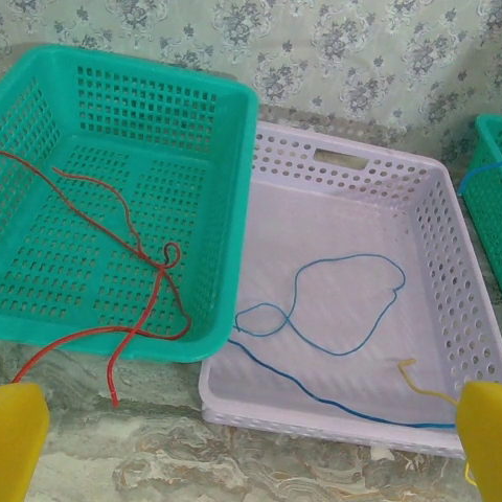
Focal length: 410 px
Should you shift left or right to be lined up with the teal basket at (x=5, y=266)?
left
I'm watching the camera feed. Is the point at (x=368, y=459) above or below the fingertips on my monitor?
below
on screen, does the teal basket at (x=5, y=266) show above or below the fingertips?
above
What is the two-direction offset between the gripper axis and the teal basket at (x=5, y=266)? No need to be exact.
left by 9 in, down by 4 in
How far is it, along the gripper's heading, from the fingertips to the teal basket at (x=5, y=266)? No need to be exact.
11 in
